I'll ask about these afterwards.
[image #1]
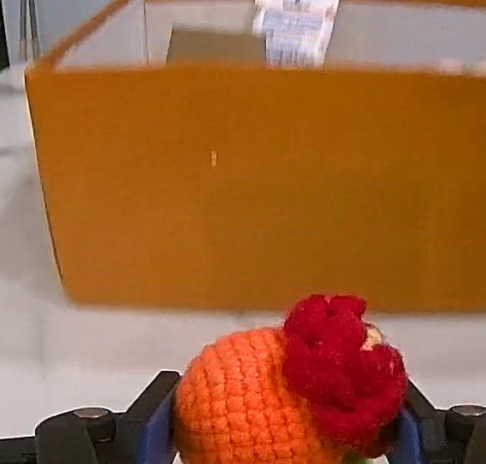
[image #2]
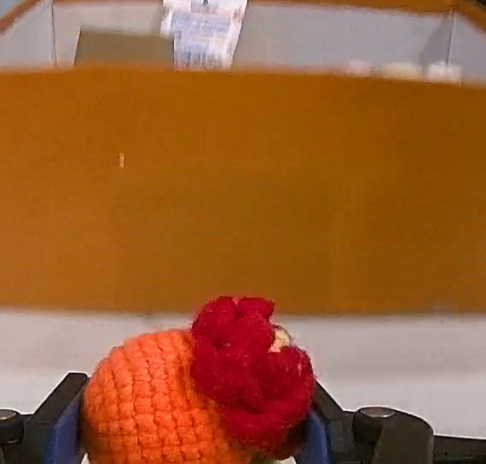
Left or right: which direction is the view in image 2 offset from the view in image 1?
right
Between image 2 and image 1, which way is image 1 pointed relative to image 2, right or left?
left
